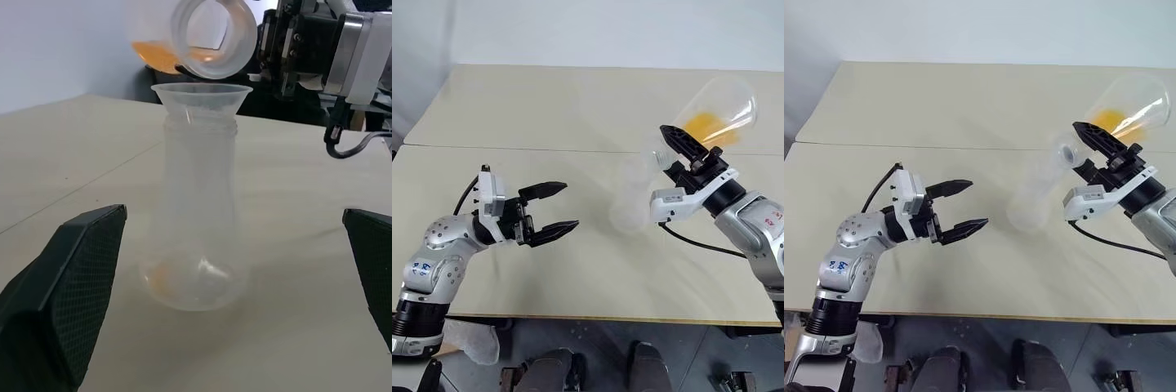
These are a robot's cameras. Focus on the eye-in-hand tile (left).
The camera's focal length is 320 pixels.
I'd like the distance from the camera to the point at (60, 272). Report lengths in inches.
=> 2.5 in.
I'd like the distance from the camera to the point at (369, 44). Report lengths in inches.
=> 8.1 in.
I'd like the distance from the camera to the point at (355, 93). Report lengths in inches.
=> 8.7 in.
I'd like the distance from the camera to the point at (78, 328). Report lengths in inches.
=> 2.7 in.
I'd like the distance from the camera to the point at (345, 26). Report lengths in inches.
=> 8.2 in.
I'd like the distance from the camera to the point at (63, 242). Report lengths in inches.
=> 2.8 in.
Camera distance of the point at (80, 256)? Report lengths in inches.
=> 2.7 in.
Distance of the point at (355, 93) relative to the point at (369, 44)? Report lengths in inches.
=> 1.3 in.
